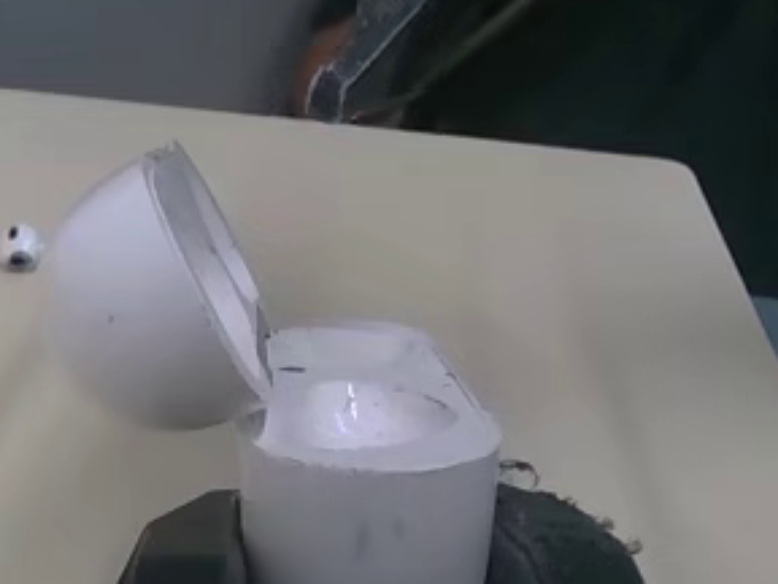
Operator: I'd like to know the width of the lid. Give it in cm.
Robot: 1.7 cm.
